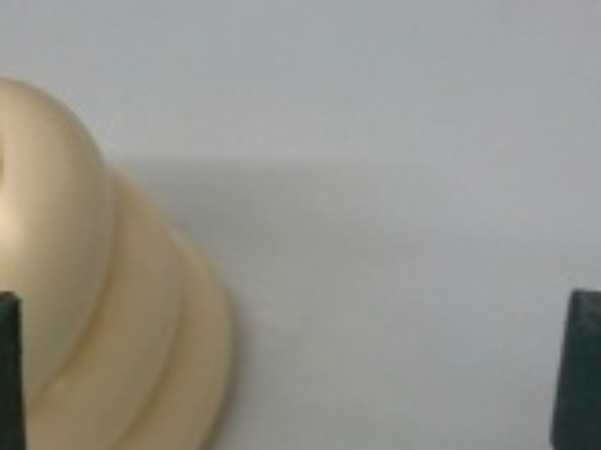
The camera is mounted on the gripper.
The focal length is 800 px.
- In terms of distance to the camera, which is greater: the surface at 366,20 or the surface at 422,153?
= surface at 366,20
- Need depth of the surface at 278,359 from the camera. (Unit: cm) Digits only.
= 23.1
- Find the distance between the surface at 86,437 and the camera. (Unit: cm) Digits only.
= 18.4
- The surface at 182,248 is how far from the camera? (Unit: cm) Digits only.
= 22.6
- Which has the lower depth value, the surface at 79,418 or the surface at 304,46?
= surface at 79,418
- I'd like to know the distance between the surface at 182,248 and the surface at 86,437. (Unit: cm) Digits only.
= 6.3
